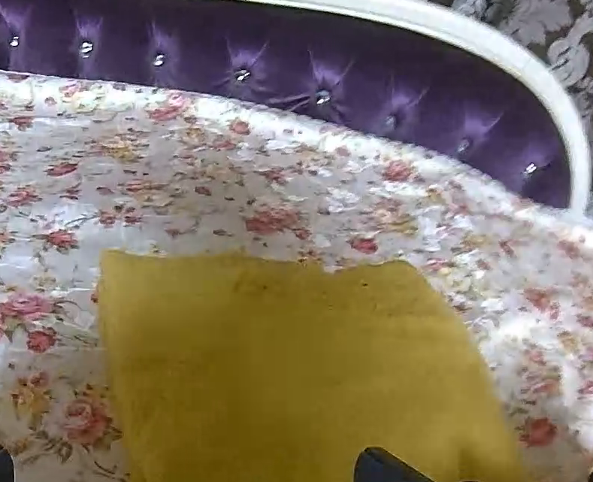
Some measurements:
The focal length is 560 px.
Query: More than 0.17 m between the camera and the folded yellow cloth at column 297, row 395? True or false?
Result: True
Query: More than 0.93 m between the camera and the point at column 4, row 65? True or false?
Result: False
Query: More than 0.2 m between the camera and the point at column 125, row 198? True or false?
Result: True
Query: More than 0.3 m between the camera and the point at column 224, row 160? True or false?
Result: True
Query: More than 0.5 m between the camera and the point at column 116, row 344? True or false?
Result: False
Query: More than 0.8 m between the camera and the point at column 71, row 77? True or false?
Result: False
